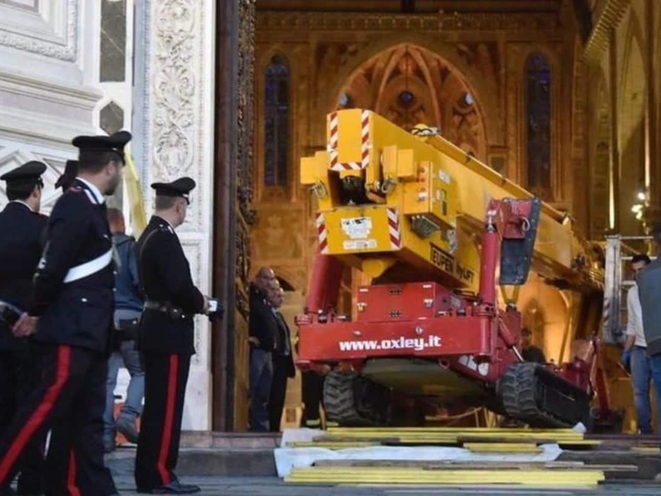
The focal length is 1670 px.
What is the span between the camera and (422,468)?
406 inches

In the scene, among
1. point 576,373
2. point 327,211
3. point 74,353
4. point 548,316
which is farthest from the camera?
point 548,316

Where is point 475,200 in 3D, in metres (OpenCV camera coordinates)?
(1.27, -0.42, 14.66)

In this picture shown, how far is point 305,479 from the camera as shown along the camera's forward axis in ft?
32.9

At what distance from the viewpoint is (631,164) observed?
81.3 feet

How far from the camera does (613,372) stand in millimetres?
20463

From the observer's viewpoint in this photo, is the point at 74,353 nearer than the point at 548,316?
Yes

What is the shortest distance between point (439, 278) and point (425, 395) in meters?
1.41

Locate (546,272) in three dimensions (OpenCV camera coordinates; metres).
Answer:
(2.24, 0.26, 17.34)

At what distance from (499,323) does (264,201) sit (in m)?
15.0

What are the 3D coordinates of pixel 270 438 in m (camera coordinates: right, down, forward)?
(-0.44, 1.38, 12.13)

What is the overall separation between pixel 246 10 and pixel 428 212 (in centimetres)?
316

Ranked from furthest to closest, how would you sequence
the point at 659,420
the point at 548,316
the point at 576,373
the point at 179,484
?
the point at 548,316 > the point at 576,373 > the point at 659,420 > the point at 179,484

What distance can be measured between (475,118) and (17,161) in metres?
17.3

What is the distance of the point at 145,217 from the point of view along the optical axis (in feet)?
42.6

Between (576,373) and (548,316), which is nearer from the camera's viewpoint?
(576,373)

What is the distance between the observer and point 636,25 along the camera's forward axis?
23.9 meters

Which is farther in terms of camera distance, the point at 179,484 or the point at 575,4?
the point at 575,4

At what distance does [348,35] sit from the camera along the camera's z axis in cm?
2918

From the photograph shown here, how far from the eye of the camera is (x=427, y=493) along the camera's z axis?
8.76 meters

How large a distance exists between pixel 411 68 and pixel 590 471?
68.0ft

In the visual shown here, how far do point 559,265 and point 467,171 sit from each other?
9.32ft

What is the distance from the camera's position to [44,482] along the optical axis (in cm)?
761
